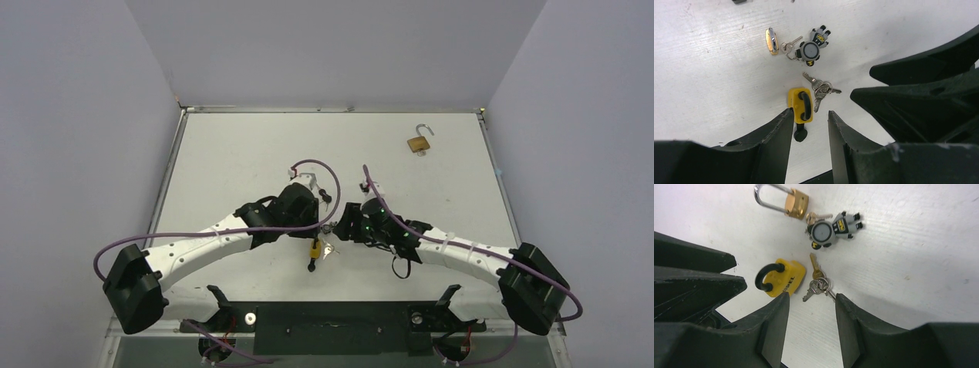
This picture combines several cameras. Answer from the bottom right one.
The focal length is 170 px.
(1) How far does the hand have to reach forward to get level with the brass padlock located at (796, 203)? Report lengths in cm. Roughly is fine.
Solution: 10 cm
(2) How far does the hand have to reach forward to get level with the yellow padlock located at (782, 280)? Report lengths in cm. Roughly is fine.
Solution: 4 cm
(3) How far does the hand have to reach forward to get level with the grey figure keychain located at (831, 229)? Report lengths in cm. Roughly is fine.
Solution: 7 cm
